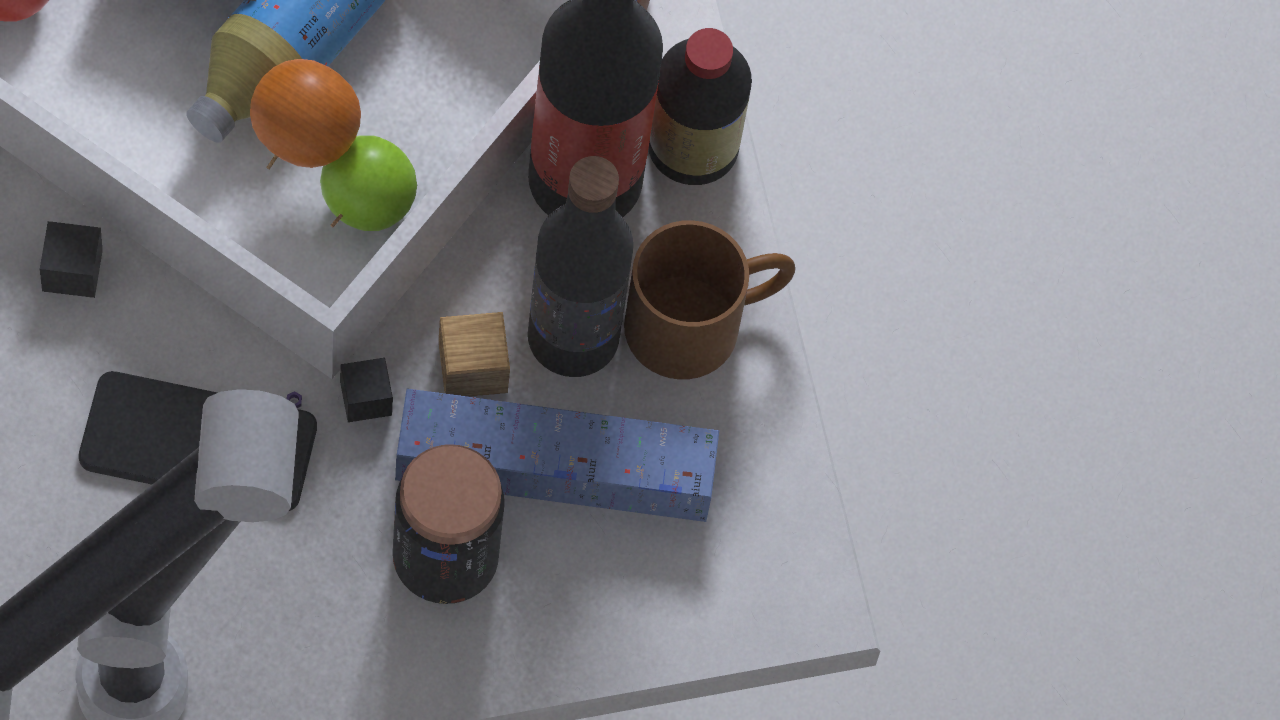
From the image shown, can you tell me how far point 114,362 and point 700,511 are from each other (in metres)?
0.390

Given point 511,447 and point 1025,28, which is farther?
point 1025,28

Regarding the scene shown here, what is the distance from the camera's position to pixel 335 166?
3.078 meters

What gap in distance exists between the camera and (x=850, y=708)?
3.837 m

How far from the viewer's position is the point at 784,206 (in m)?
4.017

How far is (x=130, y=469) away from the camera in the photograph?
9.958 ft

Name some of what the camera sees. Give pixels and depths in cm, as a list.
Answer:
- block (474,354): 304.8 cm

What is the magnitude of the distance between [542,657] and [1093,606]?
3.205 ft

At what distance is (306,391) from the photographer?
10.086ft

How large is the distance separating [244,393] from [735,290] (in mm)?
549

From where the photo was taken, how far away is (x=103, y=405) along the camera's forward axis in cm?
305.2

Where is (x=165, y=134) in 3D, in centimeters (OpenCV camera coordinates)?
(-31.2, -14.8, 313.9)

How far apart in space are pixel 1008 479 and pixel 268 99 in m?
1.073

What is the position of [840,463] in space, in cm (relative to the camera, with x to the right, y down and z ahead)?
(16.5, 8.5, 392.4)

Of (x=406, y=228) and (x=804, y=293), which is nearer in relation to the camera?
(x=406, y=228)

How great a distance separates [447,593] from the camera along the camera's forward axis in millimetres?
2998

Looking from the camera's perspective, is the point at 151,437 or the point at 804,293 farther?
the point at 804,293

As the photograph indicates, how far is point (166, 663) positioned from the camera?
295.5cm
